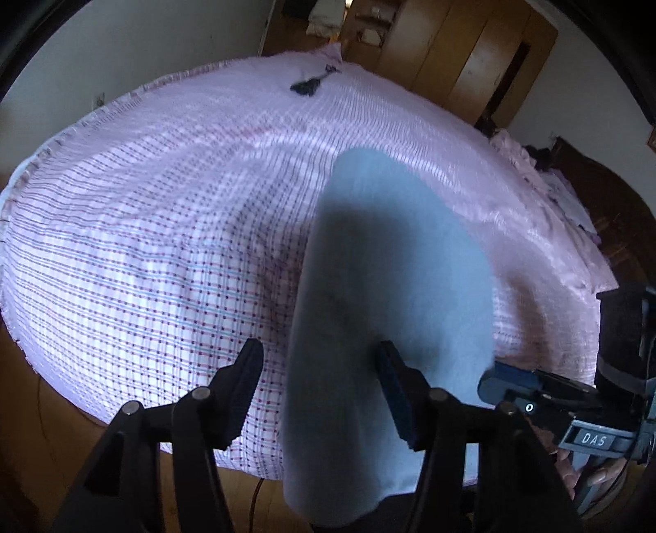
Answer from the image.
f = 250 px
Input: What's the range from the camera to the point at (385, 263)?
Output: 13.9 centimeters, roughly.
Input: how far away is the bed at (164, 230) from the camera in this shot
Output: Somewhere near 15.3 centimeters.
Input: Depth check: is the point at (186, 120) in front of the point at (509, 221) from the camera's point of view? Return a boolean.
Output: true
